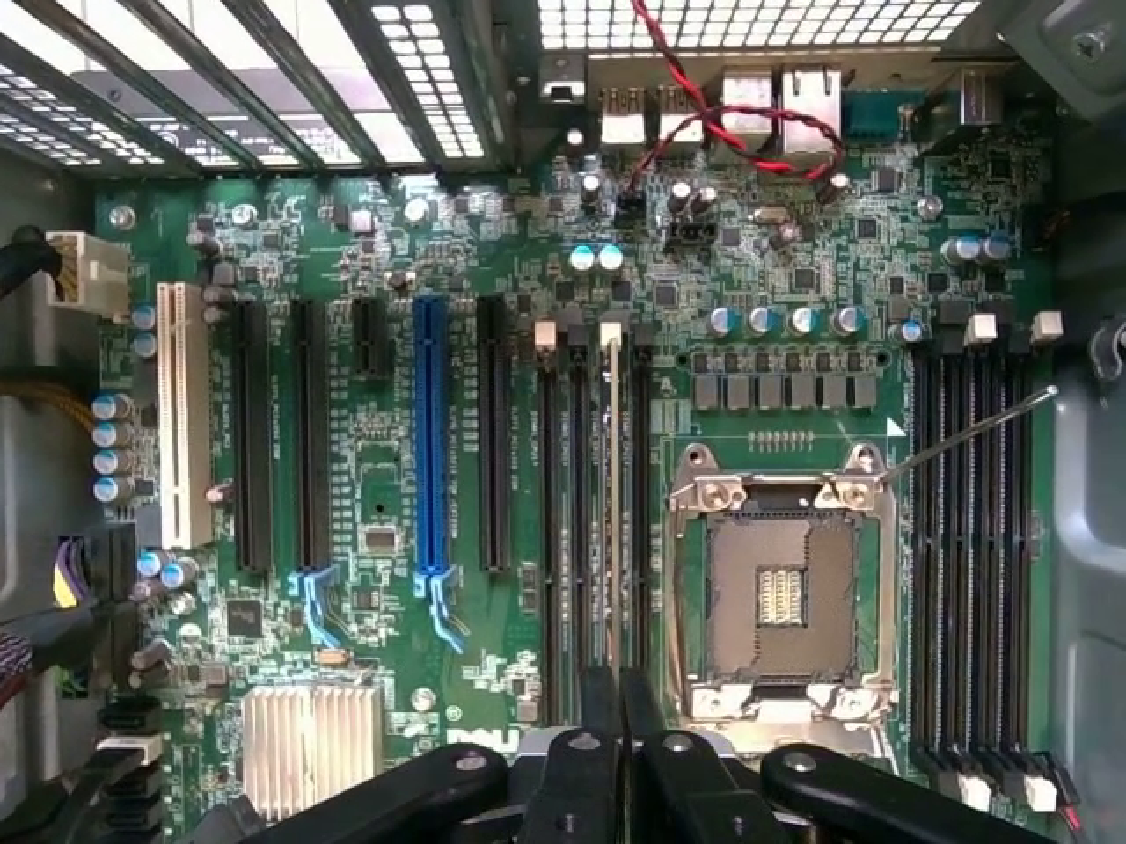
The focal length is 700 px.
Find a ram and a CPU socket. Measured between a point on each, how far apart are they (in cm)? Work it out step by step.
Ram: at (609, 491), depth ≈ 22.9 cm
CPU socket: at (775, 596), depth ≈ 23.2 cm
Difference in the image plane ≈ 6.6 cm
Depth difference = 23.2 − 22.9 = 0.3 cm
Straight-line distance = √(difference in the image plane² + depth difference²) = √(6.6² + 0.3²) = 6.6 cm
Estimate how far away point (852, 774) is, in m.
0.091
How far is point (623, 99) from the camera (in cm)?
21.3
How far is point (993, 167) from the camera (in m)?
0.227
